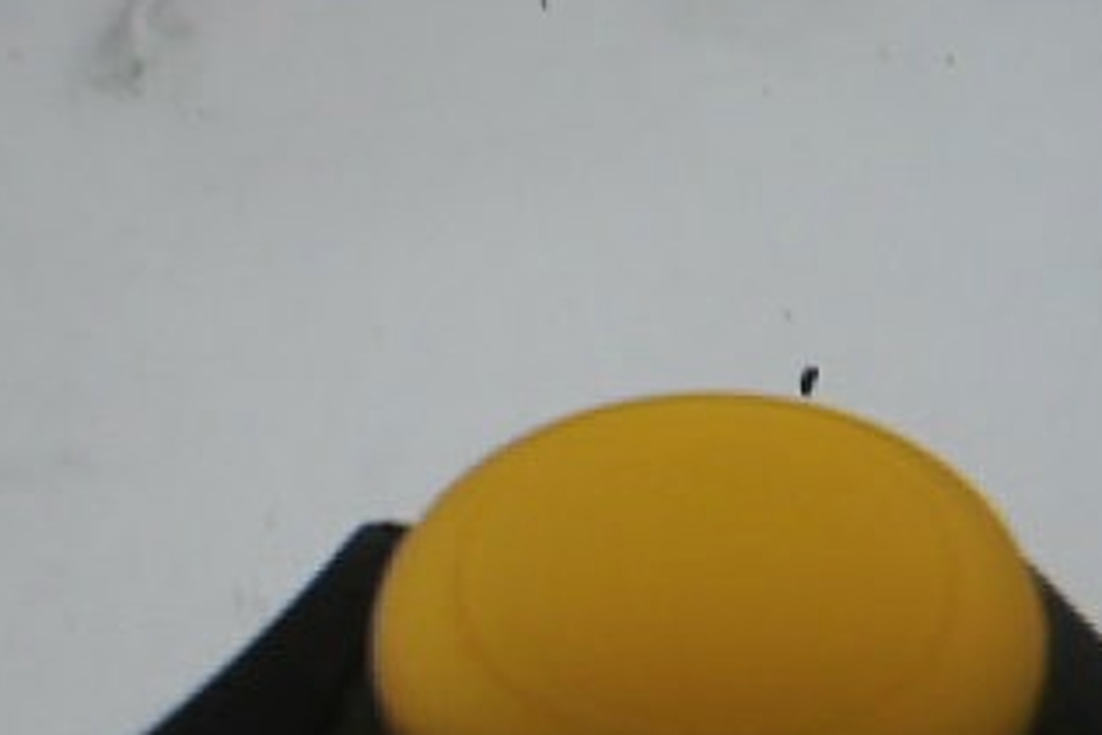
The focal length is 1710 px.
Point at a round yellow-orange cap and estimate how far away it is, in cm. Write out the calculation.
Pixel: (711, 649)
Opposite edges: (372, 649), (1044, 649)
Size in pixels = 1044 − 372 = 672 px
True size ≈ 3.8 cm
Distance = focal length × true size ÷ size in pixels = 1710 × 3.8 ÷ 672 = 9.7 cm
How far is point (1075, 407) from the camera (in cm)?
33.3
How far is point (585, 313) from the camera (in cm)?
34.0
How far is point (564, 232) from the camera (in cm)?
34.7
